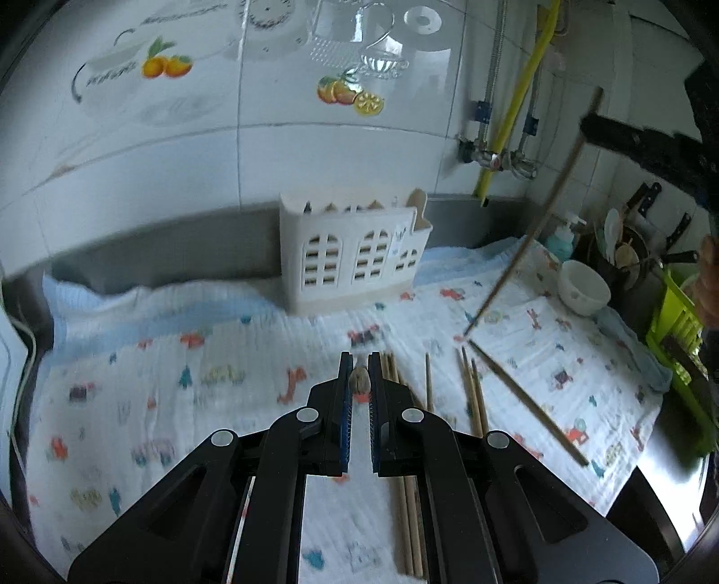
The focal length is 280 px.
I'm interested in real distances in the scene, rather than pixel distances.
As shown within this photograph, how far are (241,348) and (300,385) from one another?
0.084m

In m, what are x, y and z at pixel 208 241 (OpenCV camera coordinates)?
(-0.201, -0.064, 0.320)

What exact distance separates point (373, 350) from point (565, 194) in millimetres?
581

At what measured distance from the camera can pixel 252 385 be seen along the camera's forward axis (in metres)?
0.258

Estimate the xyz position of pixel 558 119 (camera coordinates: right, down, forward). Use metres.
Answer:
(0.465, -0.404, 0.436)

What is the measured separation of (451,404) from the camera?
26.4 cm

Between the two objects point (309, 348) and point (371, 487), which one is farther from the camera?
point (309, 348)

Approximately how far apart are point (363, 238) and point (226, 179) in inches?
7.65

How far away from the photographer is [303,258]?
292 mm

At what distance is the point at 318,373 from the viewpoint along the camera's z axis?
283 mm

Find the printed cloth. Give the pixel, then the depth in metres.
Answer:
(157, 360), 0.253 metres

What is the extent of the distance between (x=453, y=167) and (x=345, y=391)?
0.478 meters

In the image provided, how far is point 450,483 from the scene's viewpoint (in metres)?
0.052

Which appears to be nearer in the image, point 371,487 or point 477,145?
point 371,487

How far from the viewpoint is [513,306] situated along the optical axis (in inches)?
16.27

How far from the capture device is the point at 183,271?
321mm

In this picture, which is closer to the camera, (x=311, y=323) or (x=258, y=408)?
(x=258, y=408)

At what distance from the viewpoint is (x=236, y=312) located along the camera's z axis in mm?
331

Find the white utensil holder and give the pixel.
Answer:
(351, 256)
